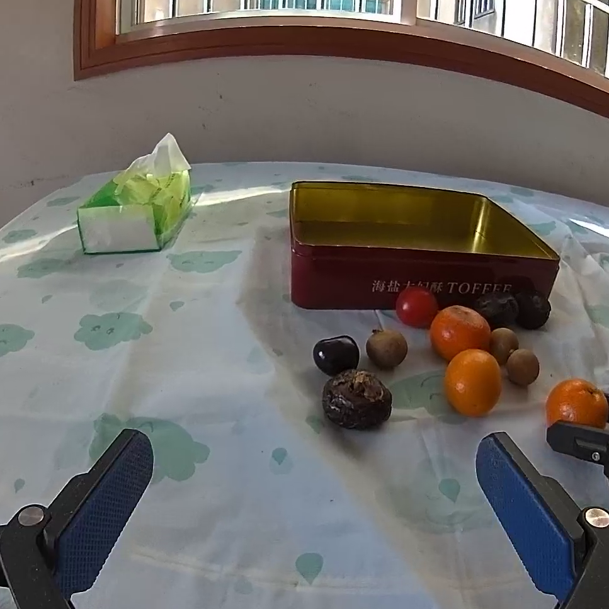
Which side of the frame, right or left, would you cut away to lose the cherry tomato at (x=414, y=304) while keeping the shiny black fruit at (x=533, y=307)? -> left
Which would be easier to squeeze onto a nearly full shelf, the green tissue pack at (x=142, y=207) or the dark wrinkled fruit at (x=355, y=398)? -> the dark wrinkled fruit
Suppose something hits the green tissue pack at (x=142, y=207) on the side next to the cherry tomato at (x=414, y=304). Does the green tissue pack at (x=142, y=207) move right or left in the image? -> left
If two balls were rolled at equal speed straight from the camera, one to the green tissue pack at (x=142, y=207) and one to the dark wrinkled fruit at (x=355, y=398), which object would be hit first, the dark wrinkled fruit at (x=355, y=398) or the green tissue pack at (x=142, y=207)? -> the dark wrinkled fruit
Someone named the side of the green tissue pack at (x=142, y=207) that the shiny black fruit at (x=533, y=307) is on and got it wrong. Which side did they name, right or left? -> left
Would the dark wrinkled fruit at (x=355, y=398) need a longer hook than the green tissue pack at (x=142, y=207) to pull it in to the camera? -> no
